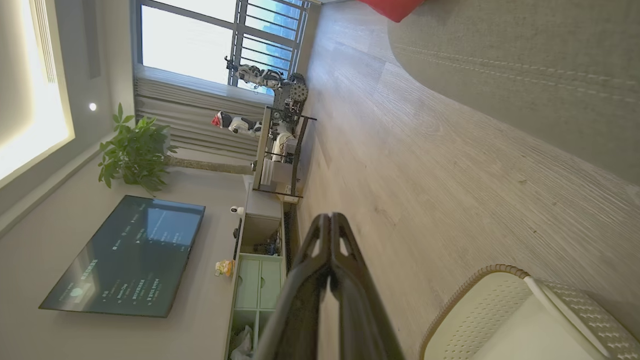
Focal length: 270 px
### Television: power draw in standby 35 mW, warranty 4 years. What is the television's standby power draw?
35 mW

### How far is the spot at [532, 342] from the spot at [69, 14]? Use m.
4.18 meters

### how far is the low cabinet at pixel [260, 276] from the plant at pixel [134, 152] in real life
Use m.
2.36 meters

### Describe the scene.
A living room is seen sideways, with a dark gripper reaching in over a wood-look floor. A screen, a leafy plant and a low cabinet are along one wall, with curtains and a window beyond. A grey upholstered piece and a cream woven-look basket or container are on the other side.

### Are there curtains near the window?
Yes, there are.

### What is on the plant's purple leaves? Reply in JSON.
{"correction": "The plant's leaves are green, not purple, and nothing is clearly visible on them."}

